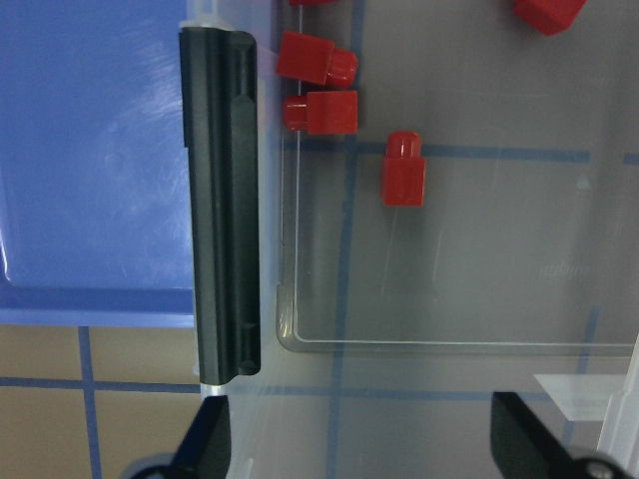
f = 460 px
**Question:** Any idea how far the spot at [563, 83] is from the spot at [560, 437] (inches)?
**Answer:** 13.7

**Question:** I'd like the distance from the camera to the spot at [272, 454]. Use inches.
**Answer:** 18.6

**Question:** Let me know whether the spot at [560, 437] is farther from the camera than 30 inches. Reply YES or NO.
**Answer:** NO

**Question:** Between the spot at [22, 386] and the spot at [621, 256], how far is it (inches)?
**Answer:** 22.9

